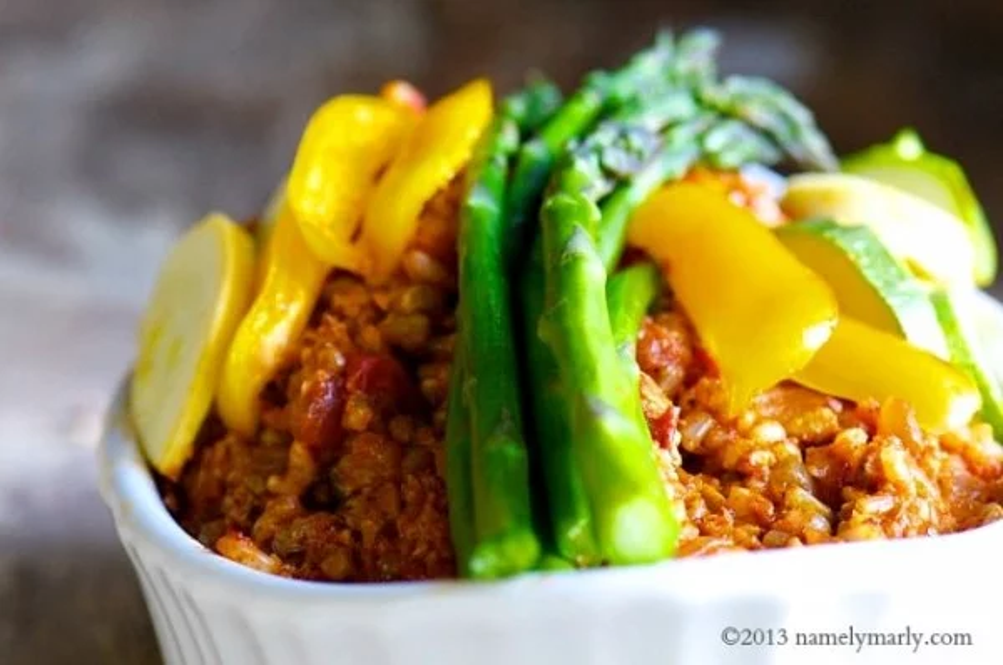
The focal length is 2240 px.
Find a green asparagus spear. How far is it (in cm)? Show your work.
Pixel: (493, 360)
Opposite edges: (487, 577), (507, 99)
Apparent span = sqrt((507 - 487)^2 + (577 - 99)^2) = 478 px
Actual span: about 7.7 cm
Distance = focal length * actual span / apparent span = 2240 * 7.7 / 478 = 36.1 cm
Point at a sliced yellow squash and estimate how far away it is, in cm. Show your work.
Pixel: (189, 338)
Opposite edges: (152, 465), (223, 218)
Apparent span = sqrt((223 - 152)^2 + (465 - 218)^2) = 257 px
Actual span: about 4.9 cm
Distance = focal length * actual span / apparent span = 2240 * 4.9 / 257 = 42.7 cm
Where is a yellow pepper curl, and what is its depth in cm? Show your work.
Pixel: (423, 172)
Opposite edges: (366, 274), (482, 79)
Apparent span = sqrt((482 - 366)^2 + (274 - 79)^2) = 227 px
Actual span: about 4.2 cm
Distance = focal length * actual span / apparent span = 2240 * 4.2 / 227 = 41.4 cm
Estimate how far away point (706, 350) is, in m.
0.389
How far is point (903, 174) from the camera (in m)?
0.464
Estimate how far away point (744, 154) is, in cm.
44.9
